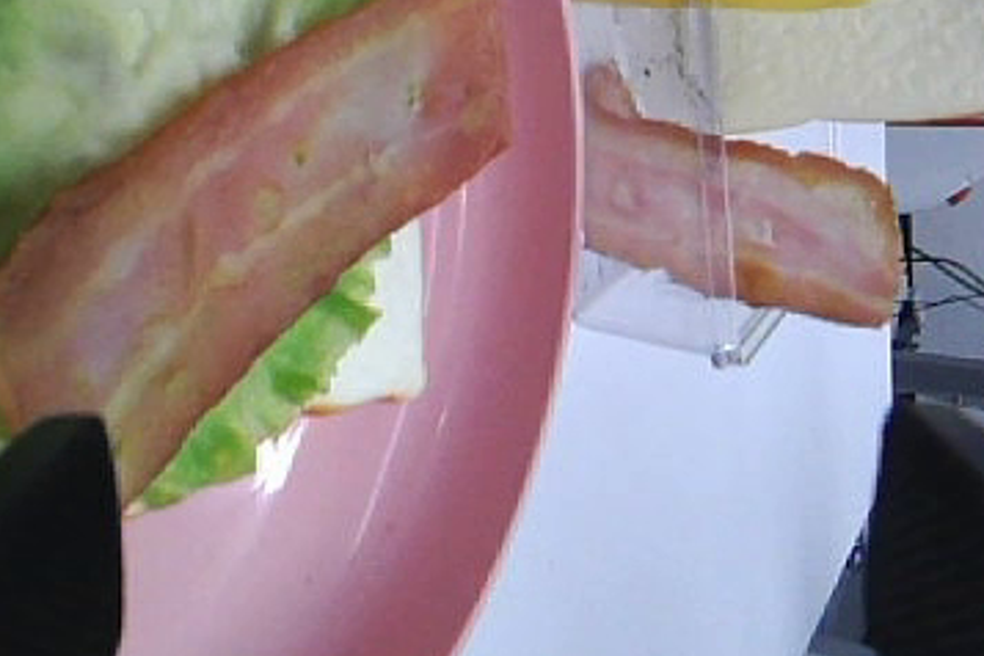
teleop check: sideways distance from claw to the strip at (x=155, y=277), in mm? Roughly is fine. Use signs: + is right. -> -46
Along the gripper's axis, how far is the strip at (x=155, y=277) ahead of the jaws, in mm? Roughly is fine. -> 71
